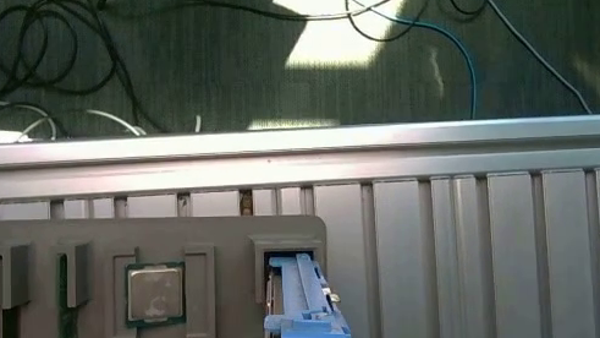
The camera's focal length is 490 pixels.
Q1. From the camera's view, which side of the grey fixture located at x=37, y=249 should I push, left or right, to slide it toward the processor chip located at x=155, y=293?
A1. left

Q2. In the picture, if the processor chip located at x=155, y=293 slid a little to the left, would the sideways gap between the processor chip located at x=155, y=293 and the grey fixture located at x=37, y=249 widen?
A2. no

